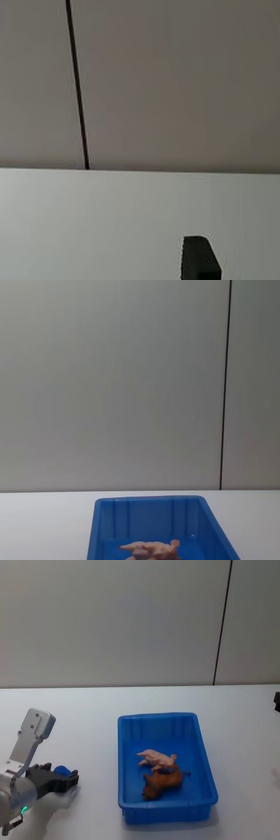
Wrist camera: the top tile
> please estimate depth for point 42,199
Roughly 510 millimetres.
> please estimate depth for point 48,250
Roughly 453 millimetres.
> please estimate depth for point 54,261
Roughly 442 millimetres.
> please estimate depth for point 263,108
Roughly 495 millimetres.
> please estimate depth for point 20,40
Roughly 470 millimetres.
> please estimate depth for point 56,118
Roughly 518 millimetres.
